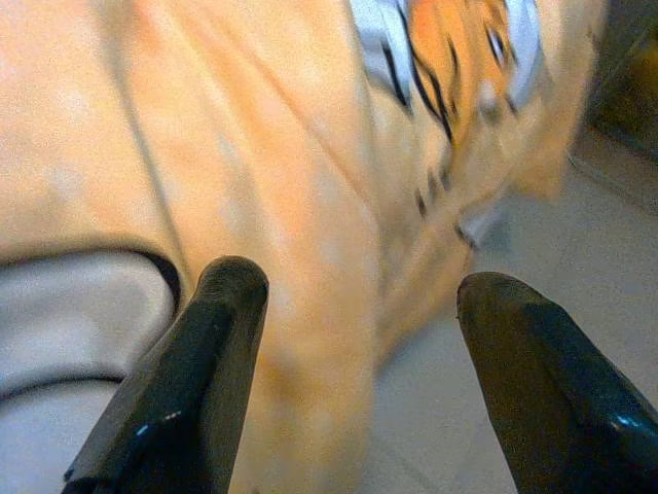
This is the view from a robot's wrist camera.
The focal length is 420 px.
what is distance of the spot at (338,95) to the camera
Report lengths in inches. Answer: 7.6 in
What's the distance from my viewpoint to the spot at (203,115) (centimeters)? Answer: 17.2 cm
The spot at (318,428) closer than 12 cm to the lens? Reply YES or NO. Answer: NO
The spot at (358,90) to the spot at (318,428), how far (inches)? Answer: 6.3 in
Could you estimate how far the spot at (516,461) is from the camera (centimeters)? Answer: 7.9 cm
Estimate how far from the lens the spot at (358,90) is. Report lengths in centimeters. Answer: 19.9 cm
